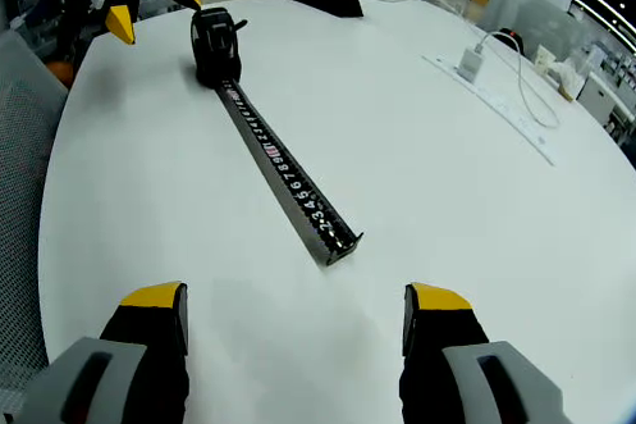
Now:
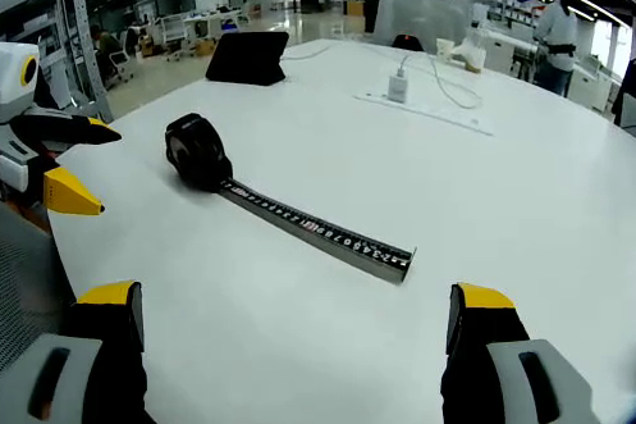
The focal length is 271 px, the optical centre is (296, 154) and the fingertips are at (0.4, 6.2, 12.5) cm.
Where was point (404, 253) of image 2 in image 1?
[348, 233]
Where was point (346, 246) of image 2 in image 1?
[290, 189]
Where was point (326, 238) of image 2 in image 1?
[278, 172]
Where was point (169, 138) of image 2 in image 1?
[192, 25]
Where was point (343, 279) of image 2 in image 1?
[272, 228]
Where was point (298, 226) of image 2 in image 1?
[261, 146]
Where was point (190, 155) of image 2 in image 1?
[200, 44]
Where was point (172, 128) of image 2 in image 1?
[196, 15]
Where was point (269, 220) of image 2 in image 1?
[240, 130]
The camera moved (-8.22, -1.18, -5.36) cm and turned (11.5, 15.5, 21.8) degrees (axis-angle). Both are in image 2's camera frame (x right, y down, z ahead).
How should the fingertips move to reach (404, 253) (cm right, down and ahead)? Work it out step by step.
Same point in image 1: (348, 233)
Lens distortion: too large to triangulate
Depth ≈ 21.6 cm
Right of the camera ≈ 9.6 cm
Down from the camera ≈ 8.8 cm
Offset = (right, down, depth) − fingertips = (9.6, 8.8, 21.6) − (0.4, 6.2, 12.5) = (9.2, 2.6, 9.1) cm
Is that point where the fingertips would close? no
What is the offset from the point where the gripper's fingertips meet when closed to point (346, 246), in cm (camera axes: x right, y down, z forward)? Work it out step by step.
Same point in image 1: (290, 189)
Lens distortion: small
With the camera's turn undone = (290, 189) rotated by (-11.5, -15.5, -21.8) degrees = (240, 262)
Parallax in x = 240 − 346 = -106 px
Pixels from centre = 240 − 296 = -56 px
Depth = (focal length × move right − pixels from centre × move ahead) / parallax = (271 × (-8.22) − (-56) × (-5.36)) / (-106) = (-2227.62 − 300.16) / (-106) = -2527.78 / (-106) = 23.8 cm
Right of the camera ≈ 4.6 cm
Down from the camera ≈ 8.6 cm
Offset = (right, down, depth) − fingertips = (4.6, 8.6, 23.8) − (0.4, 6.2, 12.5) = (4.2, 2.4, 11.3) cm
Is that point where the fingertips would close? no
